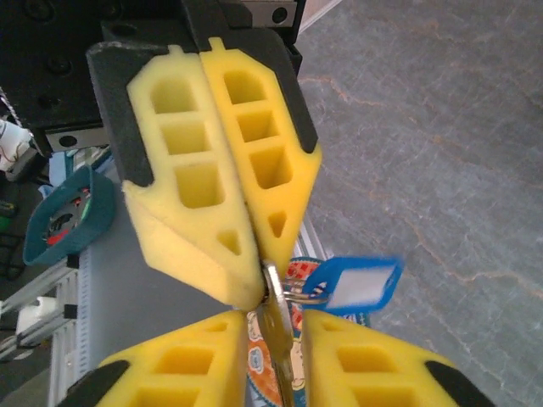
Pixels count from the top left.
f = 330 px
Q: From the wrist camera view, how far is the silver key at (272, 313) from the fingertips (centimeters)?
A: approx. 1.8cm
